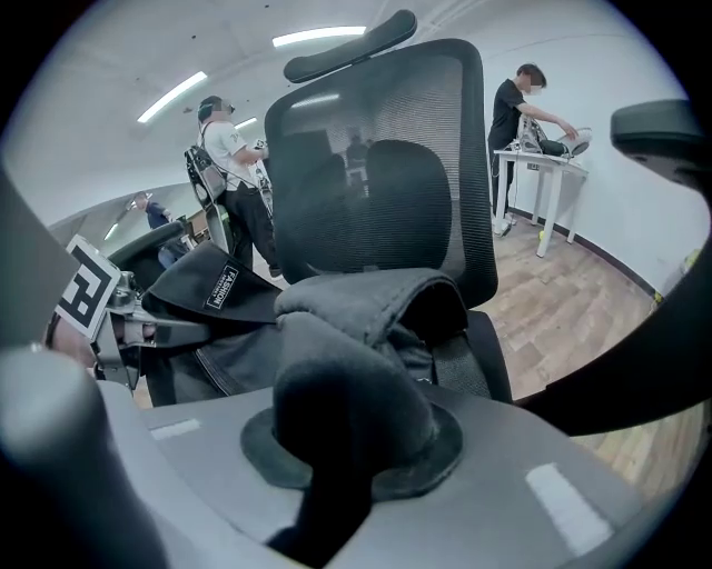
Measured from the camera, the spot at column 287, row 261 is 39.2 cm away.
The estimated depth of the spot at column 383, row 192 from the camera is 25.9 cm.
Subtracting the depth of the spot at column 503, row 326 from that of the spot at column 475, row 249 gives -42.3 cm.
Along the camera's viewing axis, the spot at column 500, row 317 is 68.8 cm out.
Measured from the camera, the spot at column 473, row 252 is 22.5 cm away.
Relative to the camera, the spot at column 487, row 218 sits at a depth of 19.7 cm.
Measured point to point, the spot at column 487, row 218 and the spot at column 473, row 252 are 5.6 cm apart.
